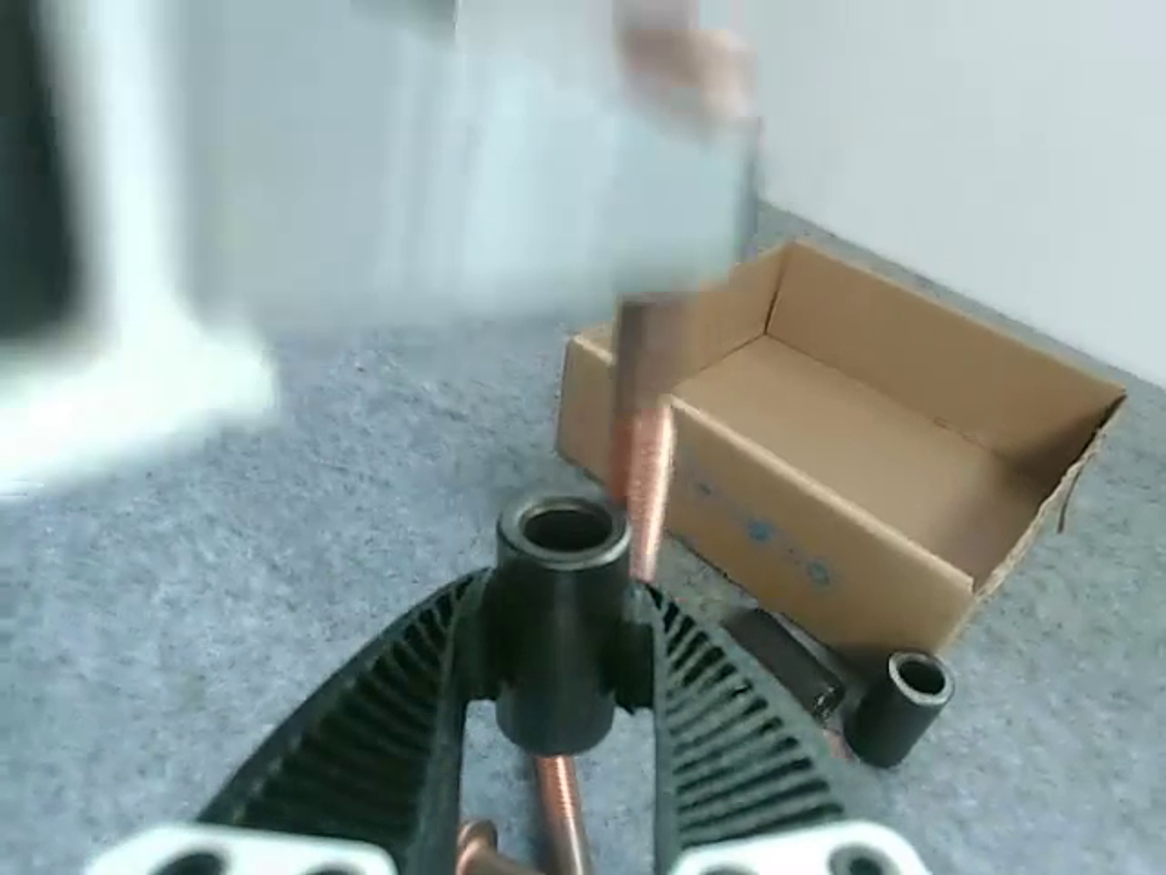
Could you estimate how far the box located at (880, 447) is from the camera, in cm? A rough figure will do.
34 cm

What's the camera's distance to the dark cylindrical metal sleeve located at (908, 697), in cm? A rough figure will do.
21 cm

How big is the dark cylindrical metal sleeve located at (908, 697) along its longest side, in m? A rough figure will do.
0.04 m

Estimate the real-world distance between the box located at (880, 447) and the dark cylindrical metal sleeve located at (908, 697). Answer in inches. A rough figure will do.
6 in

